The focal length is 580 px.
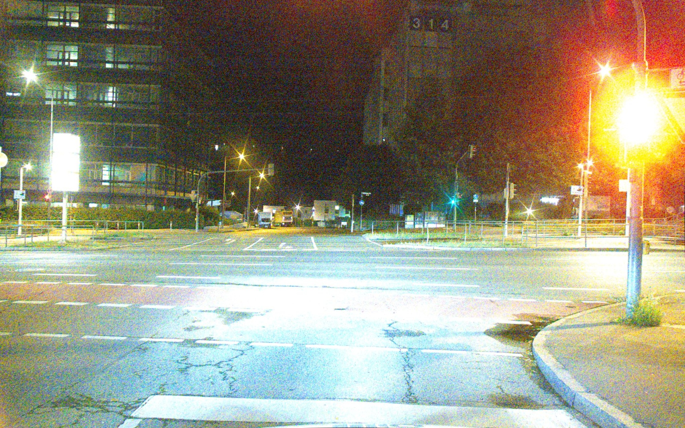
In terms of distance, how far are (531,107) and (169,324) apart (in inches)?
1966

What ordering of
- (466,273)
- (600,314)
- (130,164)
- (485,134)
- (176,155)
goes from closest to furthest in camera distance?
(600,314) < (466,273) < (485,134) < (130,164) < (176,155)

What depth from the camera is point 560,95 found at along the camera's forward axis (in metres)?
49.9

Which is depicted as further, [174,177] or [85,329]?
[174,177]

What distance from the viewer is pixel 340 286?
492 inches

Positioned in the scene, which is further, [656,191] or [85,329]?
[656,191]

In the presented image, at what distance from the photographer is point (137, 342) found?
6710 mm

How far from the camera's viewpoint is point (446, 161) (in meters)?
51.0

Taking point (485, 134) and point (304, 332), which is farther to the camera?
point (485, 134)

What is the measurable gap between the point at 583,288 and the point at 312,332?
814 centimetres

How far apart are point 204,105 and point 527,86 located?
43.4 metres

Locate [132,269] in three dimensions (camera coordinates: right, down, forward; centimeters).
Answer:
(-578, 150, 1544)

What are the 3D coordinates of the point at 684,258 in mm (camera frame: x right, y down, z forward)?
(11537, 1564, 19767)

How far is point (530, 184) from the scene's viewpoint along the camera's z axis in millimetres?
52541

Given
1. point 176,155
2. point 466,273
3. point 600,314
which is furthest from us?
point 176,155

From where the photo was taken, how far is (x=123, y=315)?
8.39 meters

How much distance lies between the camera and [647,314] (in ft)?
27.8

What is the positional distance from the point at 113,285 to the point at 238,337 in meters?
5.85

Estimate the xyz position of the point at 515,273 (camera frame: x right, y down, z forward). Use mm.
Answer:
(4603, 1636, 15855)

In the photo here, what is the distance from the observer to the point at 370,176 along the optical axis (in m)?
58.1

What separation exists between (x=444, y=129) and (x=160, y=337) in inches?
1870

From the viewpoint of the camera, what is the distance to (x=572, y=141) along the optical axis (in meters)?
49.6

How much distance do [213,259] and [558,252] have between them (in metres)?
12.7
